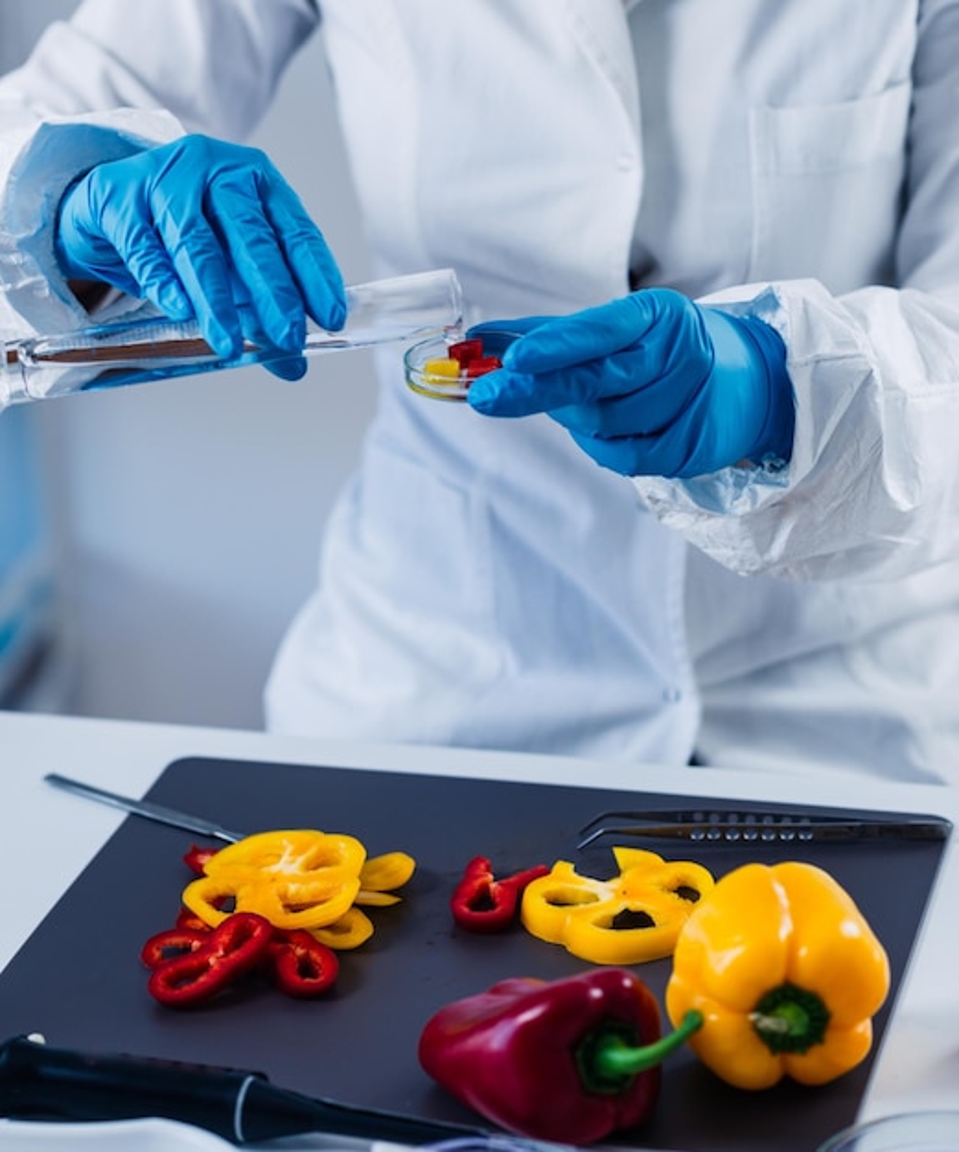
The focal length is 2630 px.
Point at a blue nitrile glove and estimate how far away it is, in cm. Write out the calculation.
Location: (648, 385)
Edge pixels: (479, 378), (792, 403)
Span in pixels = sqrt((792 - 479)^2 + (403 - 378)^2) = 314 px
Actual span: about 13.6 cm
Distance = focal length * actual span / span in pixels = 2630 * 13.6 / 314 = 113.9 cm
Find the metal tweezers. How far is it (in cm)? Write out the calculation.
Location: (761, 825)
Edge pixels: (580, 829), (948, 829)
Span in pixels = 948 - 580 = 368 px
Actual span: about 16.2 cm
Distance = focal length * actual span / span in pixels = 2630 * 16.2 / 368 = 115.8 cm
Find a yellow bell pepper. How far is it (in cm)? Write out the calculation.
Location: (779, 978)
Edge pixels: (764, 865), (794, 1079)
Span in pixels = sqrt((794 - 764)^2 + (1079 - 865)^2) = 216 px
Actual span: about 7.9 cm
Distance = focal length * actual span / span in pixels = 2630 * 7.9 / 216 = 96.2 cm
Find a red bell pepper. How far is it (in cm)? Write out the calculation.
Location: (553, 1053)
Edge pixels: (420, 1057), (700, 1024)
Span in pixels = sqrt((700 - 420)^2 + (1057 - 1024)^2) = 282 px
Actual span: about 10.1 cm
Distance = focal length * actual span / span in pixels = 2630 * 10.1 / 282 = 94.2 cm
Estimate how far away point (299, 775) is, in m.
1.240
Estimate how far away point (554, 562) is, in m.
1.394
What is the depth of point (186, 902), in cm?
109.8
